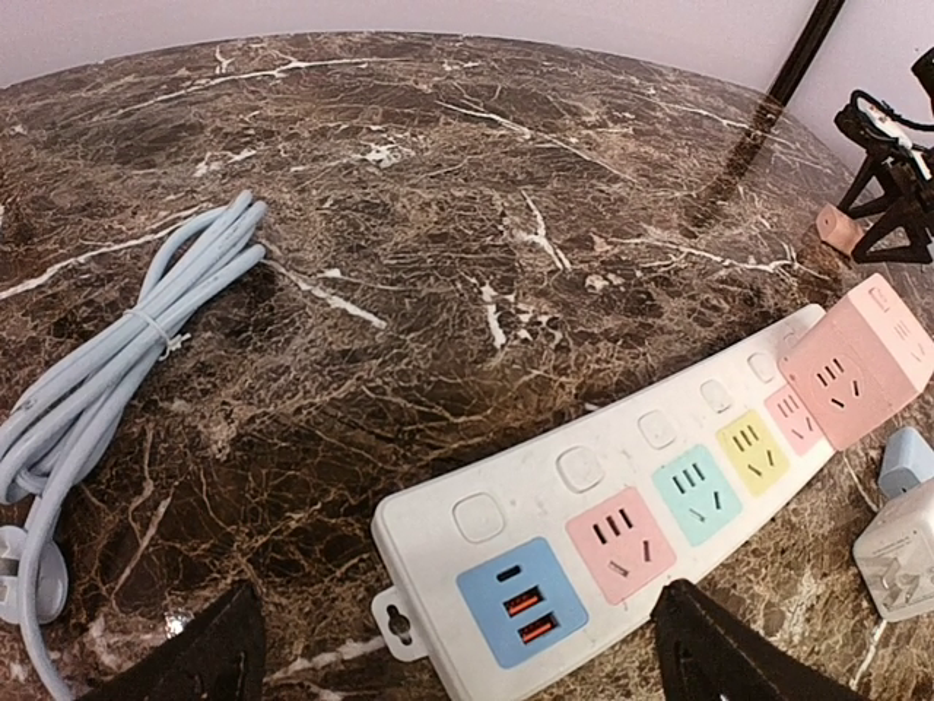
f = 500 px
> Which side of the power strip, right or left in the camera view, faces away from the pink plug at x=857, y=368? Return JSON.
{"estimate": "left"}
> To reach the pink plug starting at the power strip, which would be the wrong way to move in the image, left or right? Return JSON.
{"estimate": "left"}
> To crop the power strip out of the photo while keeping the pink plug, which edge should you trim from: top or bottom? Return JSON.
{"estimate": "bottom"}
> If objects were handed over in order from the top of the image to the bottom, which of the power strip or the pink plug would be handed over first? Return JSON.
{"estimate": "the pink plug"}
